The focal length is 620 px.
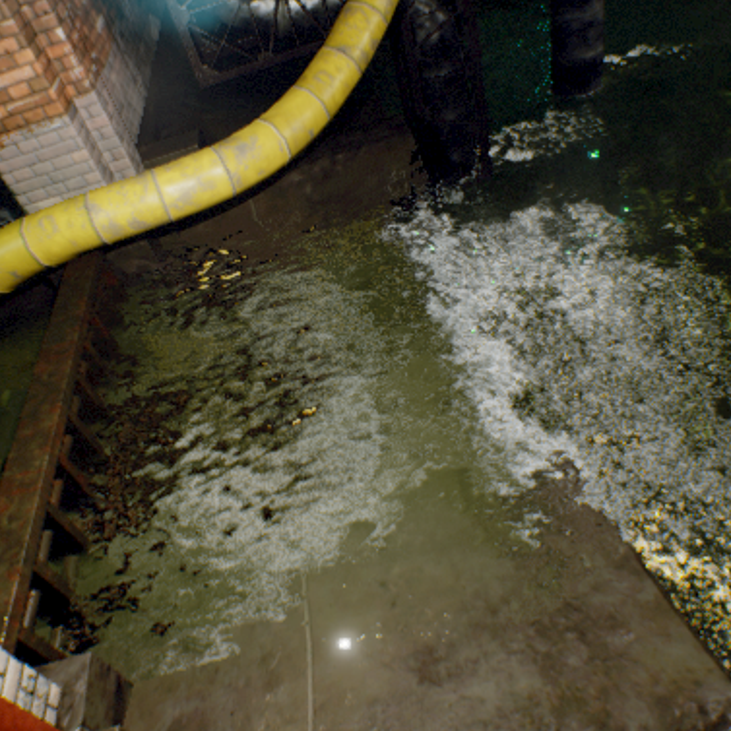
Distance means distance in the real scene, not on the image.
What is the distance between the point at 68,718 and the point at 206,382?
2208mm

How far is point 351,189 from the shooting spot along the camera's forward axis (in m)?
5.02

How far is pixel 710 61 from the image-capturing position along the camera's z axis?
13433mm

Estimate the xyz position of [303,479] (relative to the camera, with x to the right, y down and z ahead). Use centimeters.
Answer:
(-37, 63, 369)

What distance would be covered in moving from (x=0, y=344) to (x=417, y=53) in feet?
15.2

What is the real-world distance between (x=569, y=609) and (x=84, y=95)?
14.0 ft

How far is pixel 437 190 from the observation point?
274 inches

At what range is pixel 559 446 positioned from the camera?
3356 millimetres

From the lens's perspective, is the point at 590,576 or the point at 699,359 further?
the point at 699,359

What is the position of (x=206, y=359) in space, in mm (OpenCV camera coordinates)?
(-1173, -64, 4492)

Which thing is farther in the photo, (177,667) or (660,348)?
(660,348)

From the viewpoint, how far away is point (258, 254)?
4.89 m

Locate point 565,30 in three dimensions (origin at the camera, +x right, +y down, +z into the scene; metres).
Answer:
(2.36, -3.99, 7.08)

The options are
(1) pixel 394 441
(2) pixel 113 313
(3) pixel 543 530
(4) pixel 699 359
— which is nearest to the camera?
(3) pixel 543 530

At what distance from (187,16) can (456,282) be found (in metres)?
3.39

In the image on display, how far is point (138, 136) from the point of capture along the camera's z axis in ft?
17.3

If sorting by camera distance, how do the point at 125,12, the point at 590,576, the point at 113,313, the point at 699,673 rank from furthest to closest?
the point at 125,12
the point at 113,313
the point at 590,576
the point at 699,673

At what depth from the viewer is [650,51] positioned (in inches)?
519

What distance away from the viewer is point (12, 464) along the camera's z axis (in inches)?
126

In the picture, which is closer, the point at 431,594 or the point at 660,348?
the point at 431,594

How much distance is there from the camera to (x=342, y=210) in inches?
195

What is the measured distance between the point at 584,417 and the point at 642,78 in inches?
342

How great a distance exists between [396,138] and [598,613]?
3.79m
